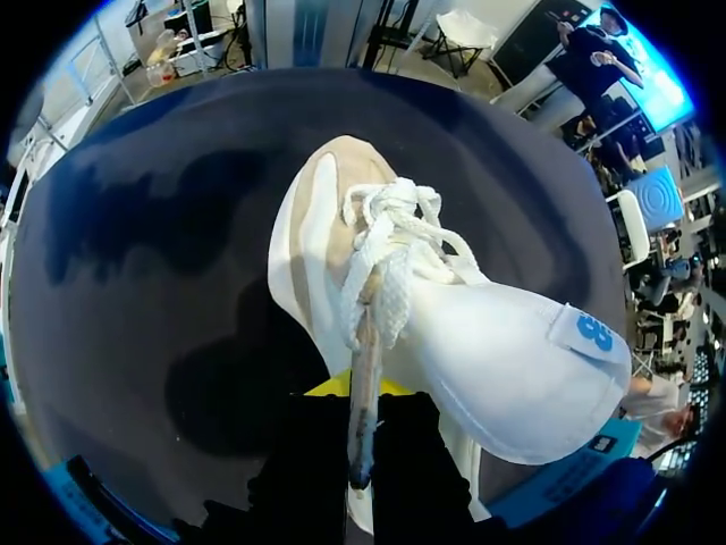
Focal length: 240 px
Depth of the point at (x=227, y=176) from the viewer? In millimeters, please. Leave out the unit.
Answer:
193
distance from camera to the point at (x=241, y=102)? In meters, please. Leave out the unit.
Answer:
0.208
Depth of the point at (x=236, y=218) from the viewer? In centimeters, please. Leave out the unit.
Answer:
19.0
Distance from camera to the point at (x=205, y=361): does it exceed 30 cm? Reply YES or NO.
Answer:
NO
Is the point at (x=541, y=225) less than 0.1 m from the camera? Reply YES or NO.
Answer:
NO
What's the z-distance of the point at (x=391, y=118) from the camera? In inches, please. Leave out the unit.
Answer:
9.5
